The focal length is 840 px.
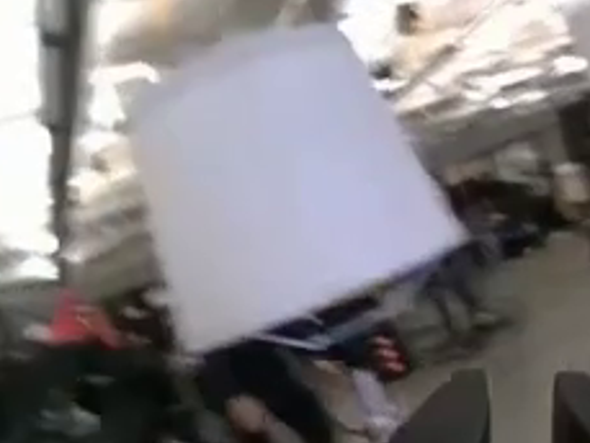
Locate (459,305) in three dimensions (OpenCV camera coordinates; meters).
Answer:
(1.048, 0.530, 5.218)

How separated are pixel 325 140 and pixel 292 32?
87 millimetres

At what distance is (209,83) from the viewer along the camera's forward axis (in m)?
0.638

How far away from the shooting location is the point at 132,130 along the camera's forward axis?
68.9 centimetres

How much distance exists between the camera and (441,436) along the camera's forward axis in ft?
0.266

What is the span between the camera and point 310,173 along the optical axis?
24.58 inches

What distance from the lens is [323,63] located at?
2.161ft

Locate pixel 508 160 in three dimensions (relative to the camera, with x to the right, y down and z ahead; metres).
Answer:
(1.291, -0.369, 4.951)

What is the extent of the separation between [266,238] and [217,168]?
0.212 ft

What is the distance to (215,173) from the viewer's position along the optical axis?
0.638 metres

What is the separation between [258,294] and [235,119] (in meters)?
0.129

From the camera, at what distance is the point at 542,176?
491.6cm

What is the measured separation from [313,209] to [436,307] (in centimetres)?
472.0

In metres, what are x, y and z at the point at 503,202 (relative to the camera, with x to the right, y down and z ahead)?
(1.269, -0.120, 4.984)

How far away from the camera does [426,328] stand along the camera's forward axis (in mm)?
5230

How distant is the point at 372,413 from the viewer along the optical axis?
72.1cm
